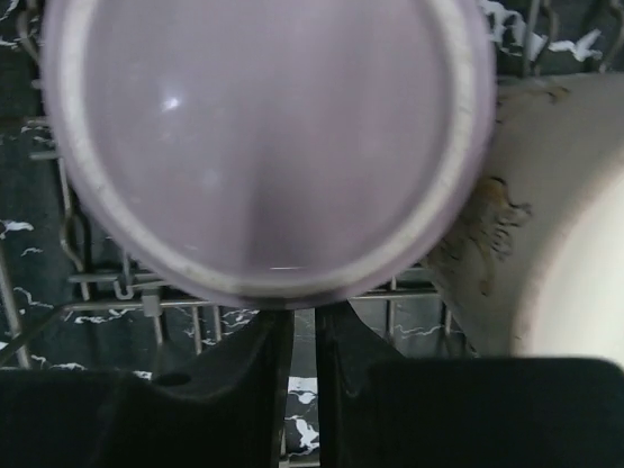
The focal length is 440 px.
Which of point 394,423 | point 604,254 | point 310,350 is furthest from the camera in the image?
point 310,350

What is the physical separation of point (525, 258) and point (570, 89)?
0.054 meters

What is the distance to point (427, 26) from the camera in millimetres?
89

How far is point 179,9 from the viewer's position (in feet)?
0.311

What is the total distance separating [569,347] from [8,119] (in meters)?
0.223

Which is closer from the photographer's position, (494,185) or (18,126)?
(494,185)

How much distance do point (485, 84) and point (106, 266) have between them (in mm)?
187

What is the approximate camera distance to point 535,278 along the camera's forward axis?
88 mm

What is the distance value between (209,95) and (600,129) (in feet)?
0.276

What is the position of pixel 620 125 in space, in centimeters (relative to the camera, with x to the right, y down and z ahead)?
(6.1, -2.2, 8.6)

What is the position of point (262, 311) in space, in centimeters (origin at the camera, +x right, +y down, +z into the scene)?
(-1.3, 2.0, 11.6)

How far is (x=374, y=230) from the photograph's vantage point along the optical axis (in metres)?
0.109

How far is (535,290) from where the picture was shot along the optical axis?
8.9 cm

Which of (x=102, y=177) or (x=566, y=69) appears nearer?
(x=102, y=177)

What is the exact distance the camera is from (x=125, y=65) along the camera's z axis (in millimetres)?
98

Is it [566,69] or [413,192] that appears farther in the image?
[566,69]

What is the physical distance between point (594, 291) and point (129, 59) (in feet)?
0.363

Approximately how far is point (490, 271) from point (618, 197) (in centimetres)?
3.2

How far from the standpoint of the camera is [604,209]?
0.272ft

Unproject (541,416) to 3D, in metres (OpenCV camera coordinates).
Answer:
(0.016, 0.013, 0.031)

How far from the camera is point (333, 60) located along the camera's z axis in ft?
0.315

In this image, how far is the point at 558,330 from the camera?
9.1cm

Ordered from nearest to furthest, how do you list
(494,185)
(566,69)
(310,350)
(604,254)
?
(604,254) → (494,185) → (566,69) → (310,350)
